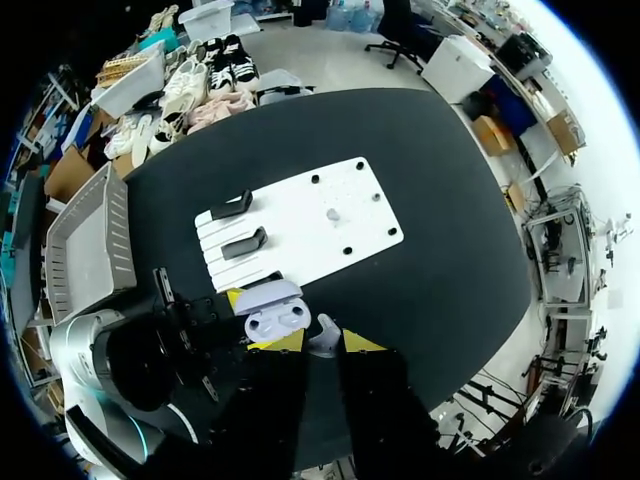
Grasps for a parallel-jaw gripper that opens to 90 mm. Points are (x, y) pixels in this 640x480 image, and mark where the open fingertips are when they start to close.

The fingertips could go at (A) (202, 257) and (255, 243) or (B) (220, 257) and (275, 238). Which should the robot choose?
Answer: B

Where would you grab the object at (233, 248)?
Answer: [[242, 234], [252, 261]]

